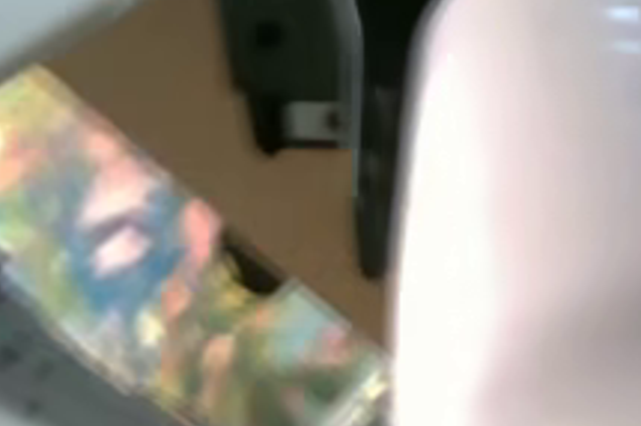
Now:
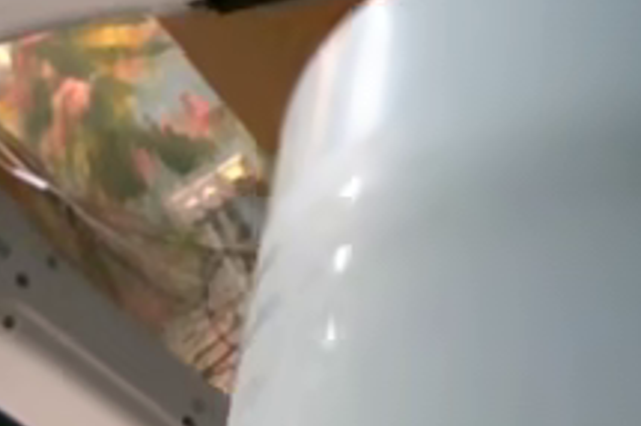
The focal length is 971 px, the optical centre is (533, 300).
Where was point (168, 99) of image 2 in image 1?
[305, 335]
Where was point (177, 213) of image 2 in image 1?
out of view
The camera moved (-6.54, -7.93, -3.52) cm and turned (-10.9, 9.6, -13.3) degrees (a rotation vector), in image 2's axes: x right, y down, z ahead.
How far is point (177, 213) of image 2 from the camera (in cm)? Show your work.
Same point in image 1: out of view, so can't triangulate
Estimated depth ≈ 298.8 cm
